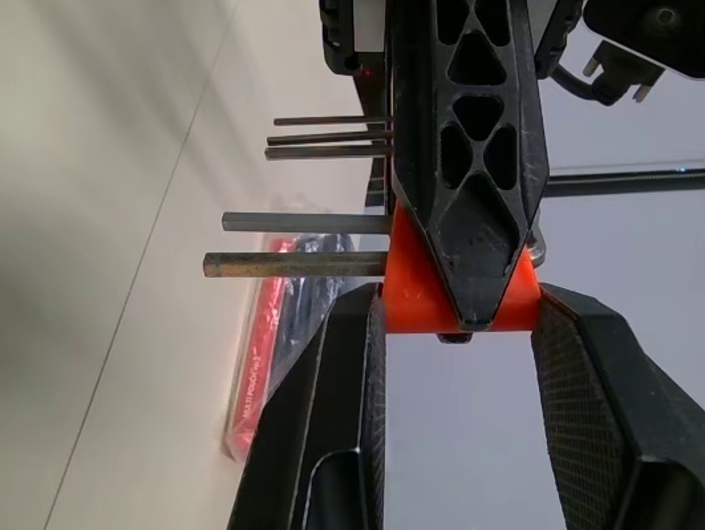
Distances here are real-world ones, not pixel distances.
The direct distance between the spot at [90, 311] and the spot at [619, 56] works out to 22.1 cm.
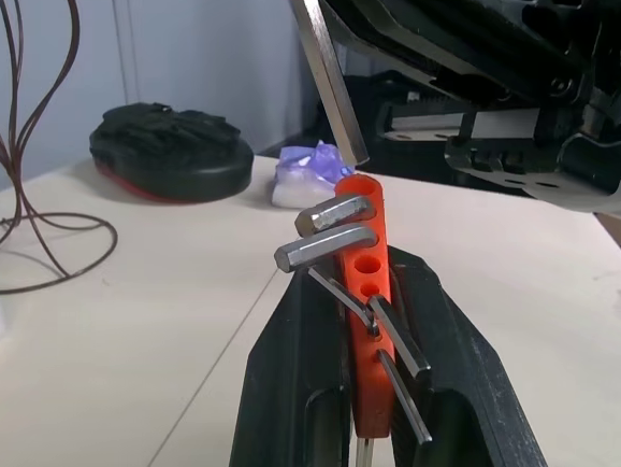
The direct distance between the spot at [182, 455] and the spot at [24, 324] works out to 18.9 cm.
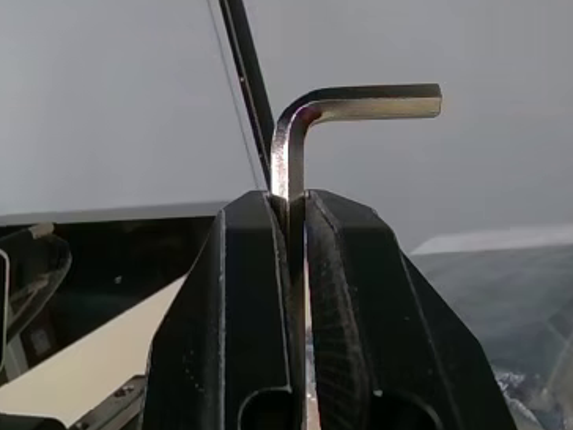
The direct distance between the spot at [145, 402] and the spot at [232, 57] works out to 99.4 cm.
